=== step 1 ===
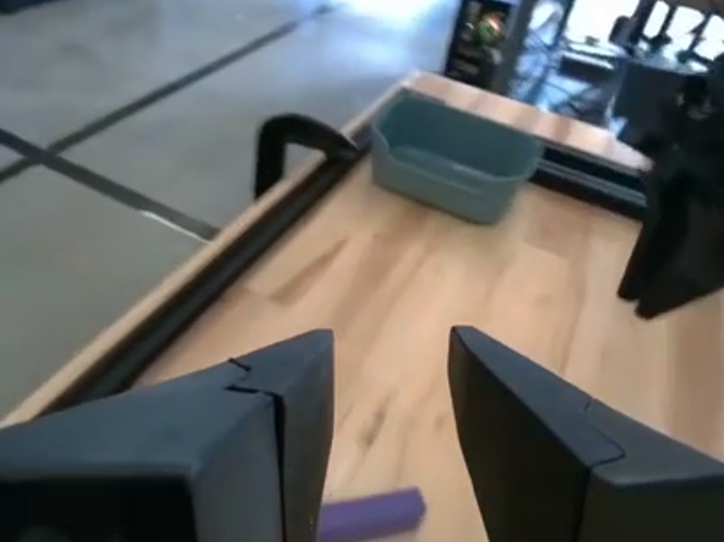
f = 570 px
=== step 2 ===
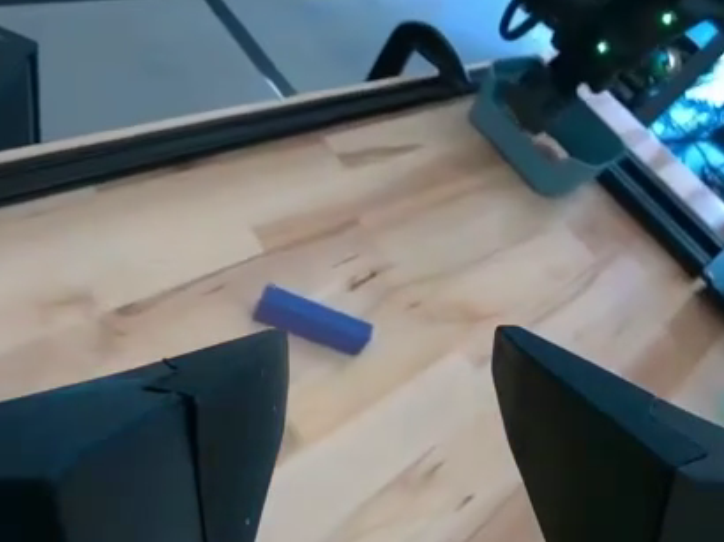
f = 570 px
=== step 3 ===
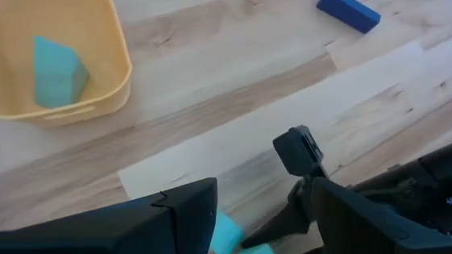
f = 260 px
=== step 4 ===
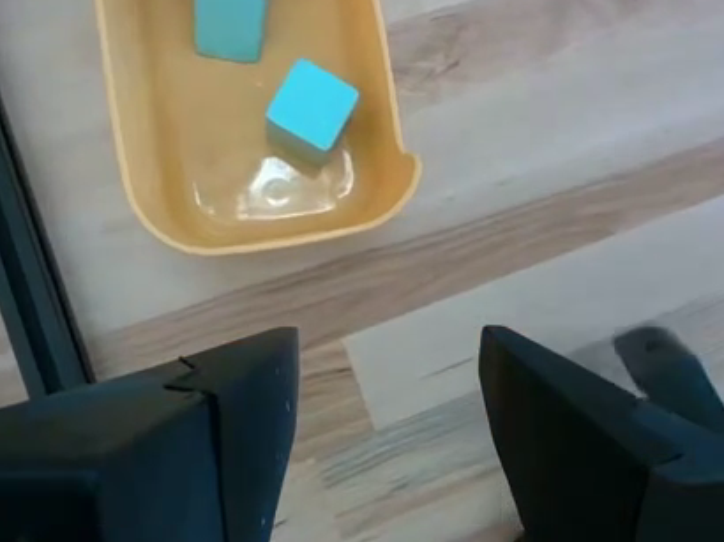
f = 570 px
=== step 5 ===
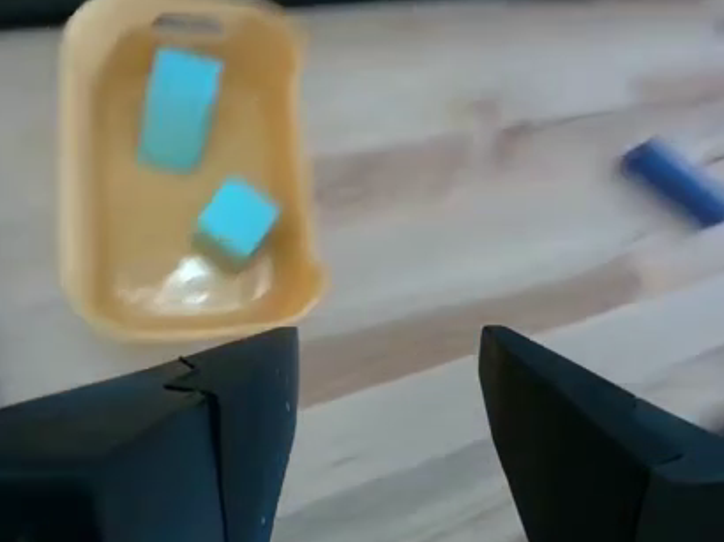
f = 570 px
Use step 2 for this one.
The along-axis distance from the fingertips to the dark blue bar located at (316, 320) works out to 239 mm.
